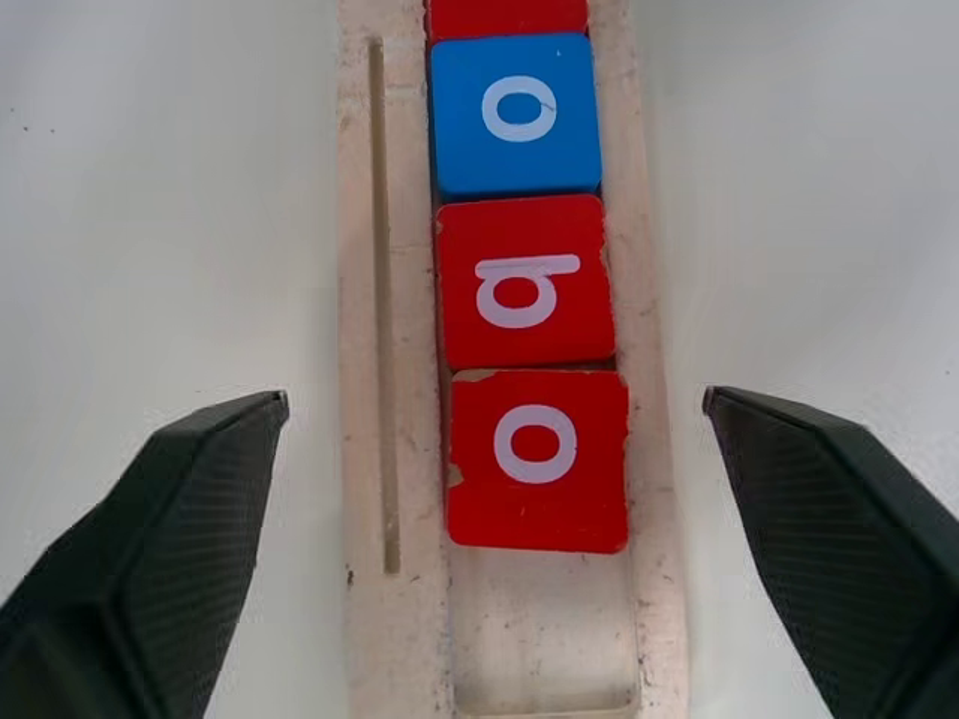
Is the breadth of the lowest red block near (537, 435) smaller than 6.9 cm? Yes
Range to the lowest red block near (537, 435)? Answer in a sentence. Along the camera's viewing axis, the lowest red block near (537, 435) is 10.0 cm out.
